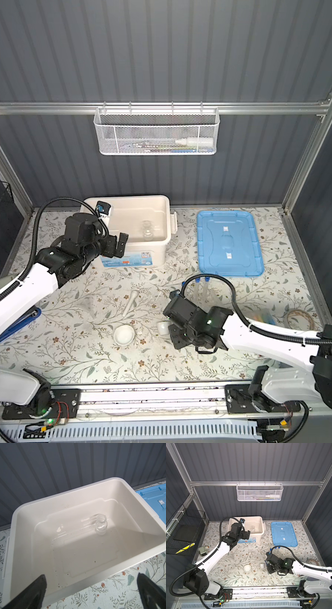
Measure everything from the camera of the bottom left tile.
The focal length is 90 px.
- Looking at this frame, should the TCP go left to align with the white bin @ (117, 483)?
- no
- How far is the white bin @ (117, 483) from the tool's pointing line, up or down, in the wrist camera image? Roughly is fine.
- 68 millimetres up
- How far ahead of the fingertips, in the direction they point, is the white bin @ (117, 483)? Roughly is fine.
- ~257 millimetres
